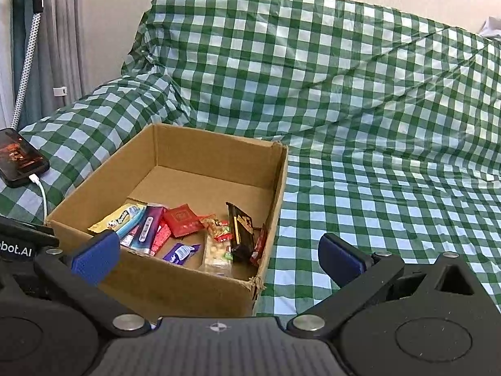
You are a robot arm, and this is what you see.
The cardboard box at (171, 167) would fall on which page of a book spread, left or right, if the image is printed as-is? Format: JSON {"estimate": "left"}
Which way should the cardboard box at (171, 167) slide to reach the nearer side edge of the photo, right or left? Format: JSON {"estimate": "left"}
